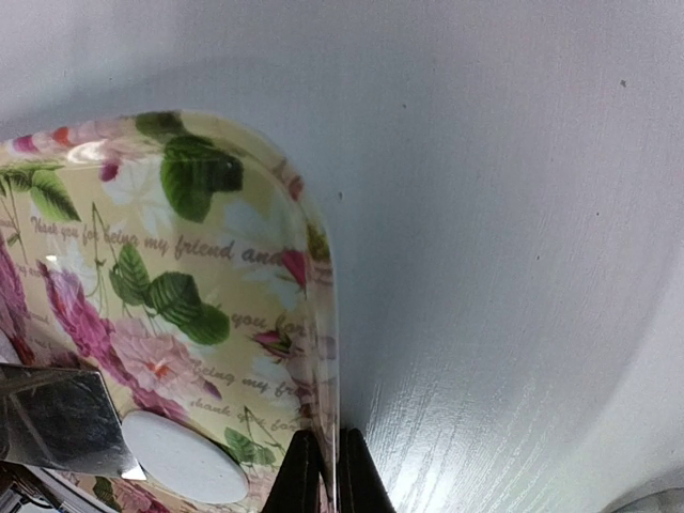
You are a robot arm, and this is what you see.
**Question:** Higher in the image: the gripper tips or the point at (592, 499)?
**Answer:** the gripper tips

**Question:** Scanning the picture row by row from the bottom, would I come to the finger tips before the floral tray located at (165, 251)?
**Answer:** yes

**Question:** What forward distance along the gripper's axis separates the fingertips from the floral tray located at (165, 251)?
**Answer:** 0.009 m

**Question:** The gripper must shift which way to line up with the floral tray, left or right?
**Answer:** left

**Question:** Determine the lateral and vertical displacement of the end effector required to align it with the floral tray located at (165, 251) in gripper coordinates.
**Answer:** left: 0.041 m, then up: 0.054 m

